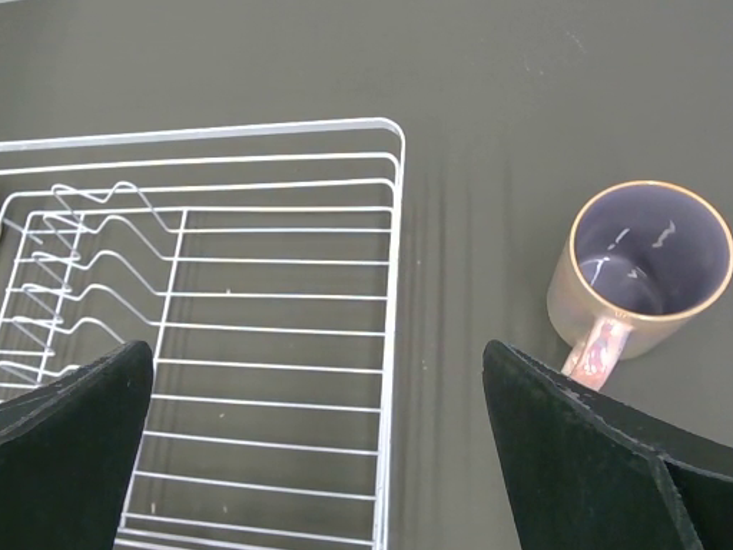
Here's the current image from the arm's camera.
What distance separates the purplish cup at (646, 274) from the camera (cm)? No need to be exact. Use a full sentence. The z-distance from the camera to the purplish cup at (646, 274) is 42 centimeters.
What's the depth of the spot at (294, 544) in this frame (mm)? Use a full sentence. The camera sees the spot at (294, 544) at a depth of 406 millimeters.
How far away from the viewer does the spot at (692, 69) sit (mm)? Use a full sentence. Looking through the camera, the spot at (692, 69) is about 490 millimeters away.
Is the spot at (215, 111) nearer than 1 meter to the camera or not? yes
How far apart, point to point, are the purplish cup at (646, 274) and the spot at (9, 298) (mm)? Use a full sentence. A straight line from the purplish cup at (646, 274) to the spot at (9, 298) would be 560 millimeters long.
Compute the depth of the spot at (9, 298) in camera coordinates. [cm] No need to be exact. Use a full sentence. The spot at (9, 298) sits 52 centimeters from the camera.
